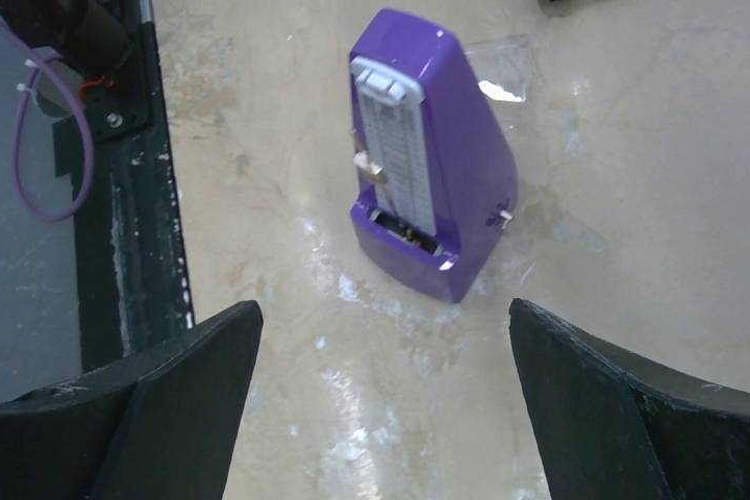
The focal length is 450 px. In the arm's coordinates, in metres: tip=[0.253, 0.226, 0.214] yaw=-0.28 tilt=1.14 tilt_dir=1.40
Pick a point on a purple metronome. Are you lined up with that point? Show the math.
Purple metronome: at (431, 210)
Spot straight below the gripper: (442, 373)
Offset right in the picture ≈ 0.009 m, after correcting for the viewing angle (in raw pixels, the point is left of the landing spot)
Offset up in the picture ≈ 0.082 m
Picture right, in the arm's axes = (cos(yaw), sin(yaw)) = (cos(-0.28), sin(-0.28)) = (0.961, -0.276)
Picture up, in the arm's axes = (-sin(yaw), cos(yaw)) = (0.276, 0.961)
Move = offset right · picture right + offset up · picture up = 0.009 · (0.961, -0.276) + 0.082 · (0.276, 0.961) = (0.031, 0.076) m
Goal = tip + move = (0.253, 0.226) + (0.031, 0.076) = (0.284, 0.302) m
Distance to move = √(0.031² + 0.076²) = 0.082 m
Lined up (within 0.02 m)? 0.082 ≥ 0.02, so no
